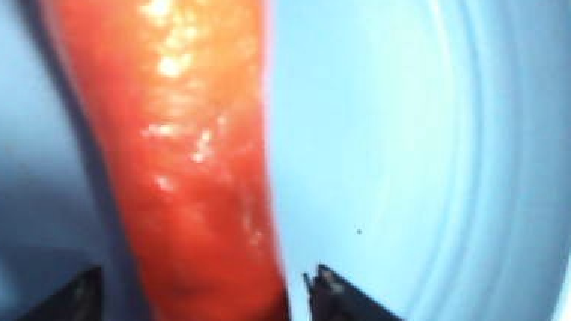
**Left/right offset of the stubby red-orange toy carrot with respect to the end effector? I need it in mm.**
Left by 5 mm.

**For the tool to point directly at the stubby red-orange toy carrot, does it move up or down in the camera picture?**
Up.

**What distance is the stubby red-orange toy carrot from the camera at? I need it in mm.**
124 mm.

